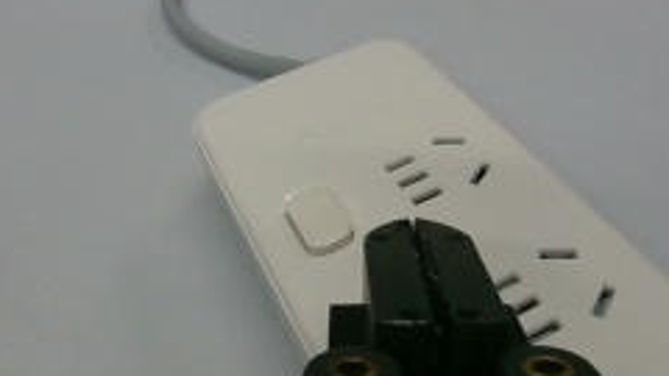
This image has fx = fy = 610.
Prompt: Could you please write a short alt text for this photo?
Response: A black gripper in front of a white power strip on a plain pale surface.

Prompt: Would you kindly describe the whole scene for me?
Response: A white power strip with a raised button and groups of dark socket slots lies diagonally on a plain, pale greyish surface. A grey cable leaves its far end toward the top of the photo. The black jaws of a gripper reach in from the bottom edge, covering part of the strip.

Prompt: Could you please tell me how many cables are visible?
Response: One cable

